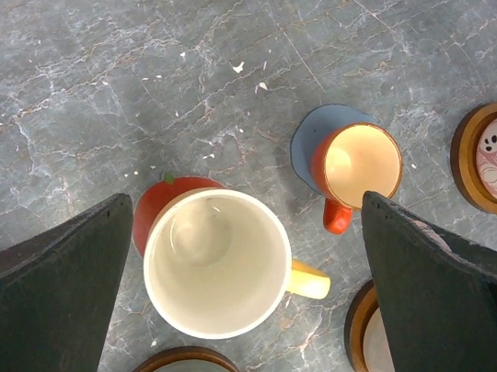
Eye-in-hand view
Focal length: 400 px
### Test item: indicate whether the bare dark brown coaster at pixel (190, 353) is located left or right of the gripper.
Left.

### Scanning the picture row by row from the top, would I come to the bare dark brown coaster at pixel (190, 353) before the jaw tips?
No.

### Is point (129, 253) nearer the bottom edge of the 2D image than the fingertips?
Yes.

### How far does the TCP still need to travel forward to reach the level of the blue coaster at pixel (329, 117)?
16.2 centimetres.

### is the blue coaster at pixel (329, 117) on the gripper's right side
Yes.

